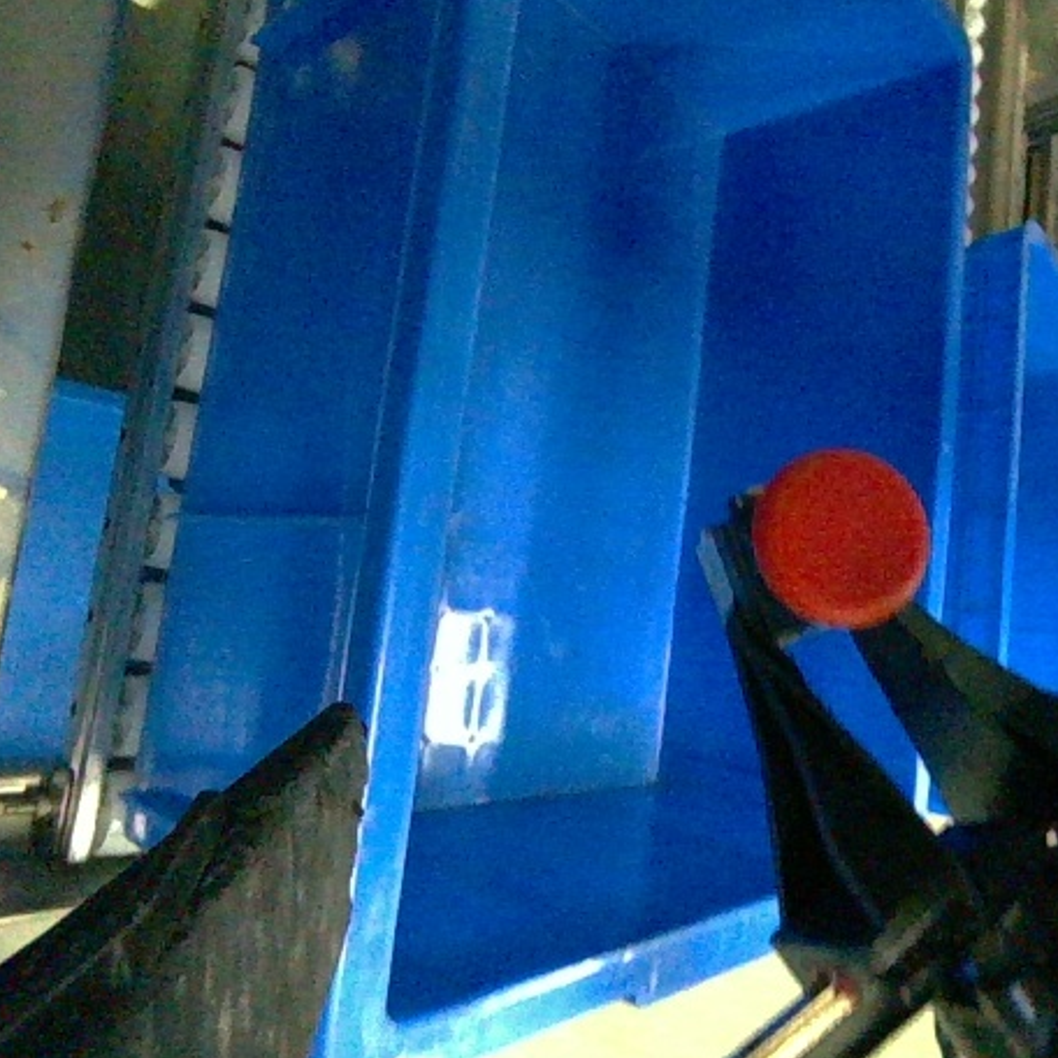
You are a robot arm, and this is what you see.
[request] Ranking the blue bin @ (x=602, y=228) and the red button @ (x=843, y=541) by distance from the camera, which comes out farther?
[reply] The farther one is the blue bin.
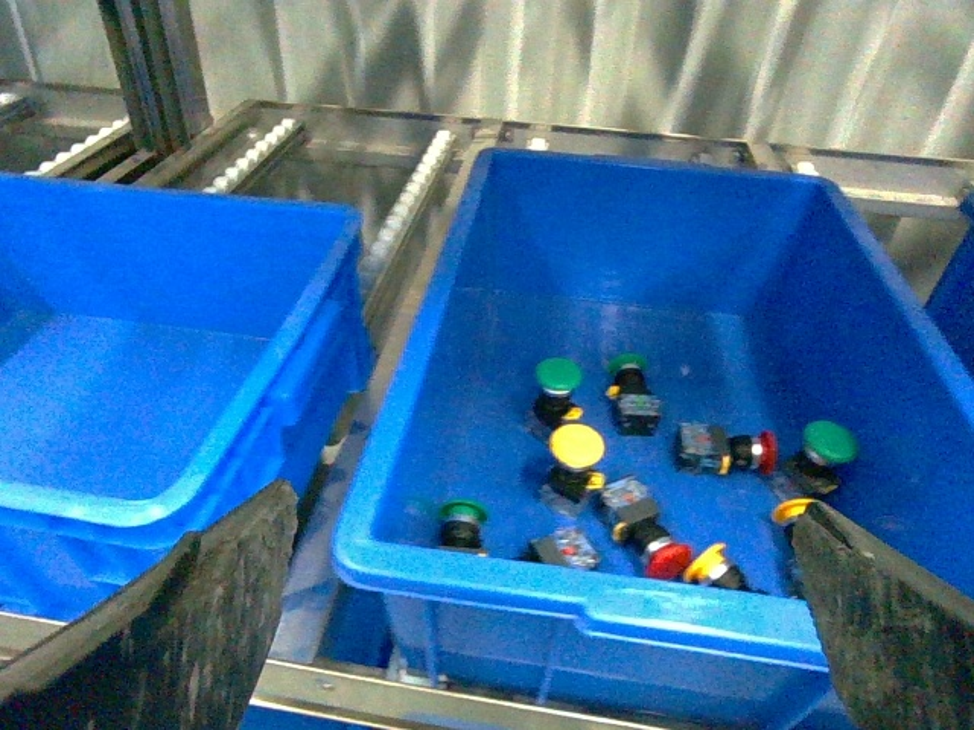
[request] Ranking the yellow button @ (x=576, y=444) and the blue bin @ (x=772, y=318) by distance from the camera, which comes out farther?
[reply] The farther one is the blue bin.
